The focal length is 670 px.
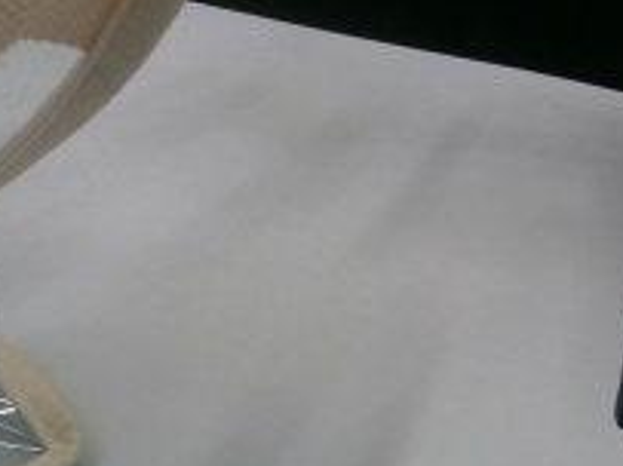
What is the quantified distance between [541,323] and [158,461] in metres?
0.16

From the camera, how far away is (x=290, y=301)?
0.25 meters

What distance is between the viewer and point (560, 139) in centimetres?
46.9

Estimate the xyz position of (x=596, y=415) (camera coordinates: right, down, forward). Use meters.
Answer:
(0.092, 0.060, 0.225)

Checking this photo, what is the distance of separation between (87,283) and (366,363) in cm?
10.5

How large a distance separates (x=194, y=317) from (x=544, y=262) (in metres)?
0.17

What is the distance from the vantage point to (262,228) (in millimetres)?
298

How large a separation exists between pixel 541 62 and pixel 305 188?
0.34m

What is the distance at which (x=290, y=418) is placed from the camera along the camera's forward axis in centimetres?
19.8

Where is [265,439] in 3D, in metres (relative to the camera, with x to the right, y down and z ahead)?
(-0.014, 0.060, 0.189)

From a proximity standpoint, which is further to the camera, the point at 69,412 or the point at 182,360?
the point at 182,360

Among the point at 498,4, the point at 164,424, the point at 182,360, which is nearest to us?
the point at 164,424

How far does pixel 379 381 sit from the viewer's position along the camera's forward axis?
0.723ft

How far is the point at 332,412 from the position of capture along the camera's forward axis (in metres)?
0.20

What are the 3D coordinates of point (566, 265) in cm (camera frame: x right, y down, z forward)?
(11.3, 1.5, 31.3)

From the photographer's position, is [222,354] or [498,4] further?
[498,4]

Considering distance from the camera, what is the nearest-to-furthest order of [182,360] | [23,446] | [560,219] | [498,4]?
1. [23,446]
2. [182,360]
3. [560,219]
4. [498,4]

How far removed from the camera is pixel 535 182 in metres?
0.39

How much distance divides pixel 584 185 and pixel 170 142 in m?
0.24

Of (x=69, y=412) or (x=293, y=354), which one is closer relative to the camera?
(x=69, y=412)

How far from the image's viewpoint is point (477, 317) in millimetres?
263

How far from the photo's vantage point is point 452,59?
24.28 inches

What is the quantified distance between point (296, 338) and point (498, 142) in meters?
0.27
